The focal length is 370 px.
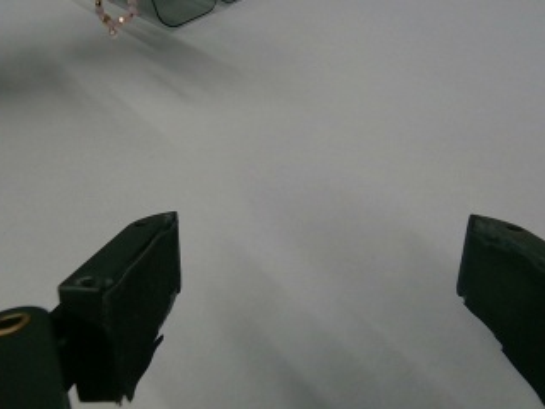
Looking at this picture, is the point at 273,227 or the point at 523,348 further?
the point at 273,227

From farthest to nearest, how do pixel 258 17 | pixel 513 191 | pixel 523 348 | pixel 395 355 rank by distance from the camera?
pixel 258 17
pixel 513 191
pixel 395 355
pixel 523 348

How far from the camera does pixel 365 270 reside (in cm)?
14.7

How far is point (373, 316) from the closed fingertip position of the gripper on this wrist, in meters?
0.049

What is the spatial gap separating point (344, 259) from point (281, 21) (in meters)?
0.225

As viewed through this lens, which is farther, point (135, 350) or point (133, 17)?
point (133, 17)

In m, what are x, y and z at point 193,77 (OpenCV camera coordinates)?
(-0.055, -0.089, 0.260)

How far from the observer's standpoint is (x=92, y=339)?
6.7cm

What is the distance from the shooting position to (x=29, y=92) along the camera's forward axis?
0.280 m

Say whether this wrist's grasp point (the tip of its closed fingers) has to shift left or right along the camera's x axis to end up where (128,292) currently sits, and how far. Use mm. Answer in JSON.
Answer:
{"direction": "left", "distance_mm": 39}

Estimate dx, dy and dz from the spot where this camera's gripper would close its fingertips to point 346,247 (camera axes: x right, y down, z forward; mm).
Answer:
(19, 12, 43)

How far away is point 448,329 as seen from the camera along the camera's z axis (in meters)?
0.128

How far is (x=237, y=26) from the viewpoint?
302mm

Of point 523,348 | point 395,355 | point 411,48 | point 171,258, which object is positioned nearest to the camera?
point 523,348

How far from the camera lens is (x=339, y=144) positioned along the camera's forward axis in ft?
0.642

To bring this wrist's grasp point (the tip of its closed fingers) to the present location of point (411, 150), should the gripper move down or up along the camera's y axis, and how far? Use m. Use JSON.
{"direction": "up", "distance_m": 0.034}

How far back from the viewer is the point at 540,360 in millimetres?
67

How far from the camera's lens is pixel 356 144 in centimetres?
19.4

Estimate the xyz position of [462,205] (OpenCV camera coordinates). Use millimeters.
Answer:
(84, 0, 160)

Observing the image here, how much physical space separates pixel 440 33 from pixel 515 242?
9.06 inches

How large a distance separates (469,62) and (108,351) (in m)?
0.251

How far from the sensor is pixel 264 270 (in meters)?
0.154

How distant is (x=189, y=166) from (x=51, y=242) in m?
0.076

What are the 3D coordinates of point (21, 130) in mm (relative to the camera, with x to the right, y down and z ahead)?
(-166, -49, 248)

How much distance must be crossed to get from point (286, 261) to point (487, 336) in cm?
7.7

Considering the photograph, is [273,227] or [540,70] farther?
[540,70]

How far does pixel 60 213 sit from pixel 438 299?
18.2cm
